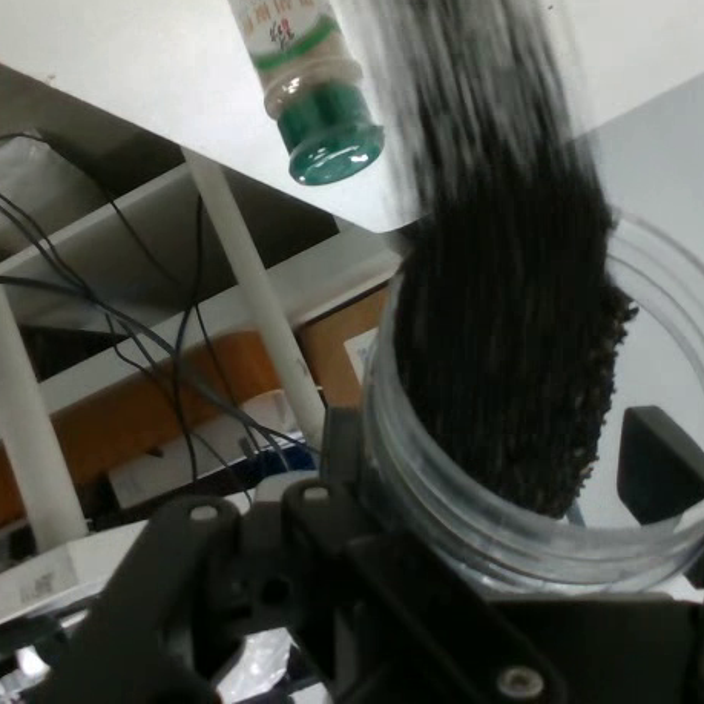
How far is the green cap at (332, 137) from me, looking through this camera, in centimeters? 32.2 cm
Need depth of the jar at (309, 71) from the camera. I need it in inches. 12.9 in
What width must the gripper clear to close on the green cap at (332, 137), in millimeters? 31 mm
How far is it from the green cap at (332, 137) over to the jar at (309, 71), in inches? 1.0 in
